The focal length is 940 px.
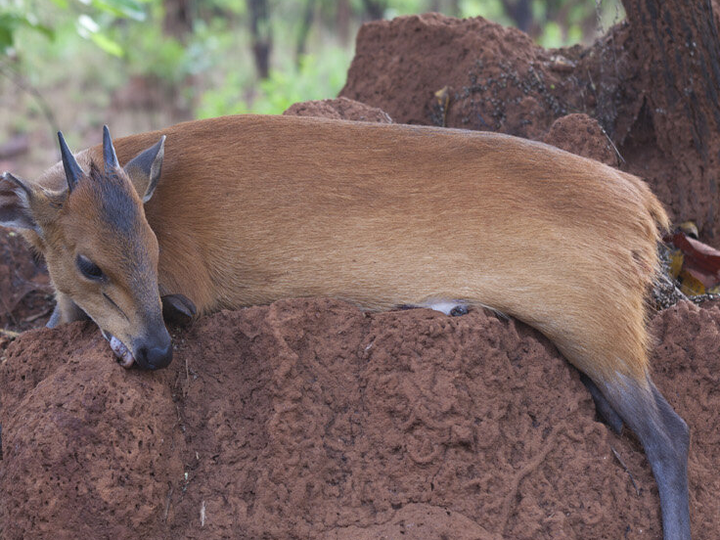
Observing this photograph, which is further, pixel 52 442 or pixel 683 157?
pixel 683 157

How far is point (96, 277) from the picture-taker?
320 cm

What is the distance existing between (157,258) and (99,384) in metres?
0.58

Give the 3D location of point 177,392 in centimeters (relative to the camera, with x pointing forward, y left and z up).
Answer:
(310, 61, -41)

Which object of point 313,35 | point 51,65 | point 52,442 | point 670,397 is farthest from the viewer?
point 313,35

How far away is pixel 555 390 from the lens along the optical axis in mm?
3194

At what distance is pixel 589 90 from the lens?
15.2ft

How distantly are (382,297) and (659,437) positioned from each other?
102cm

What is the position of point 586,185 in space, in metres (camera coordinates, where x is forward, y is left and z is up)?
(3.53, -0.83, 0.31)

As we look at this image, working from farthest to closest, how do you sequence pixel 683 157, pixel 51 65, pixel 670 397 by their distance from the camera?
pixel 51 65 → pixel 683 157 → pixel 670 397

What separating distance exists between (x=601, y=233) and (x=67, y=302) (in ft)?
6.51

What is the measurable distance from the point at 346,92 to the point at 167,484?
8.87 feet

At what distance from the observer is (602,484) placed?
10.0 ft

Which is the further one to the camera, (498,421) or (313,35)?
(313,35)

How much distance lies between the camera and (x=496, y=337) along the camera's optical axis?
3.14 meters

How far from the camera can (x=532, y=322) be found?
327 centimetres

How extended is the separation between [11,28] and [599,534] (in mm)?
4134

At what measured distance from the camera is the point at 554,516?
2.97 metres

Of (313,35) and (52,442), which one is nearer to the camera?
(52,442)

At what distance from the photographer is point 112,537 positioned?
276 cm

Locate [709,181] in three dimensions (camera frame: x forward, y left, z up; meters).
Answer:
(4.28, -1.53, 0.39)

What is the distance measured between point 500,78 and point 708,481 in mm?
2209

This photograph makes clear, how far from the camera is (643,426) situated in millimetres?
3144
